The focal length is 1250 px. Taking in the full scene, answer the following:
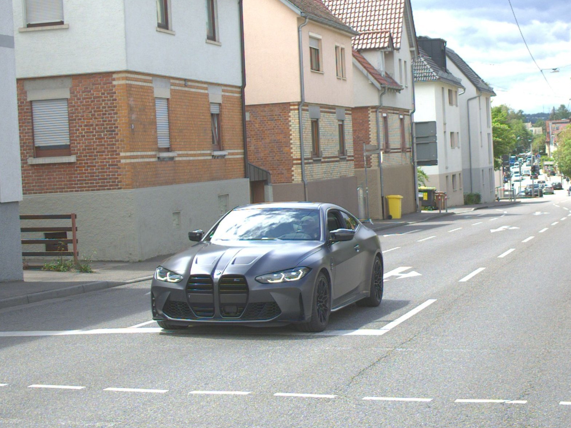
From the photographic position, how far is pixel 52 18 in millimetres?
28780

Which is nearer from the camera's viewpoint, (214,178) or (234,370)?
(234,370)

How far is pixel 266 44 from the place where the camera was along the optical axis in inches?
1695

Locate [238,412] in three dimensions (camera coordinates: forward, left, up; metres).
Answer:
(8.77, 0.33, -1.39)

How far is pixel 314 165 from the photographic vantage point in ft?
141

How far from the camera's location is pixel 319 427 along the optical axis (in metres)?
8.18

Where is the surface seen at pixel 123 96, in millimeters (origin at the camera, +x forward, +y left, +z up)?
(28434, 3693, 2655)

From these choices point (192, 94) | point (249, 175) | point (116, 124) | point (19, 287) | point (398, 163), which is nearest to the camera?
point (19, 287)

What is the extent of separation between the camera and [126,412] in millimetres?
8919

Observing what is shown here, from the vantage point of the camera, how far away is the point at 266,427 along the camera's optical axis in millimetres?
8191

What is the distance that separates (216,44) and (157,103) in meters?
4.80

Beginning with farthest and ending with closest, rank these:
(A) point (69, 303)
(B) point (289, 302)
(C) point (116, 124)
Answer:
(C) point (116, 124) → (A) point (69, 303) → (B) point (289, 302)

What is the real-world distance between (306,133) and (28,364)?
31634mm

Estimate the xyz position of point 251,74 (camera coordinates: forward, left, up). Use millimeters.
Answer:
(36357, 983, 4025)

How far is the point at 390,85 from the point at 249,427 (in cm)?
4762

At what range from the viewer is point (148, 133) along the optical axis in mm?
28863

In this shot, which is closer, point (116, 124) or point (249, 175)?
point (116, 124)

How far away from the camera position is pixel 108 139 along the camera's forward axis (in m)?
28.6

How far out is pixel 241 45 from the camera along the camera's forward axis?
117ft

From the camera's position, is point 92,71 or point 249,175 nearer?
point 92,71

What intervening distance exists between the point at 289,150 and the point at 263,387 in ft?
109

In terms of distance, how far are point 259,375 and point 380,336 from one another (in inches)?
110

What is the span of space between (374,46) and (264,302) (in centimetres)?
4514
